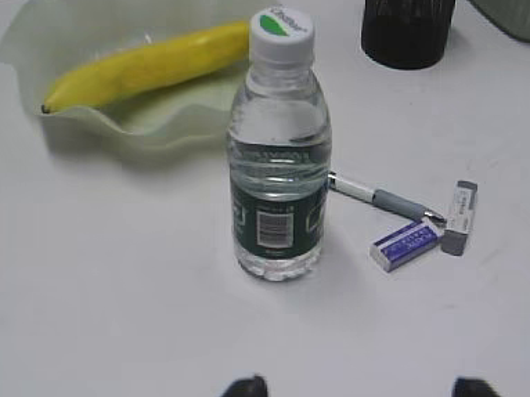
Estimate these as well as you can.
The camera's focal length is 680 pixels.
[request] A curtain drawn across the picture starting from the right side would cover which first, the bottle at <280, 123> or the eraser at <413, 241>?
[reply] The eraser.
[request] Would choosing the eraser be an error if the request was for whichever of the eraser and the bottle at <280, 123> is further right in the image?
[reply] No.
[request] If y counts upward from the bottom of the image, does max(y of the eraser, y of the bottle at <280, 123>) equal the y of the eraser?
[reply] No.
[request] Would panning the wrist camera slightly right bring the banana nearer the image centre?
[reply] No.
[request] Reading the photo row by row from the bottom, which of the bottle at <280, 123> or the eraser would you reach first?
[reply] The eraser.
